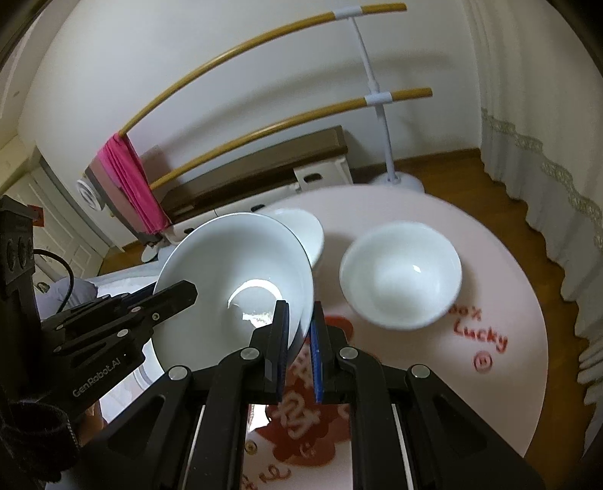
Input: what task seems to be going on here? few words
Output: handling bowls with a gripper
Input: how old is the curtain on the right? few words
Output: can't tell from the photo
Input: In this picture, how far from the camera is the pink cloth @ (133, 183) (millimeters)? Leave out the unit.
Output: 1237
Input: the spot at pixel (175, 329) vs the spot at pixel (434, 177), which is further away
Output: spot at pixel (434, 177)
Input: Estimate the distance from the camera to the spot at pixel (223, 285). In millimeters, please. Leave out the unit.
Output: 170
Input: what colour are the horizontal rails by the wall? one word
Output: tan
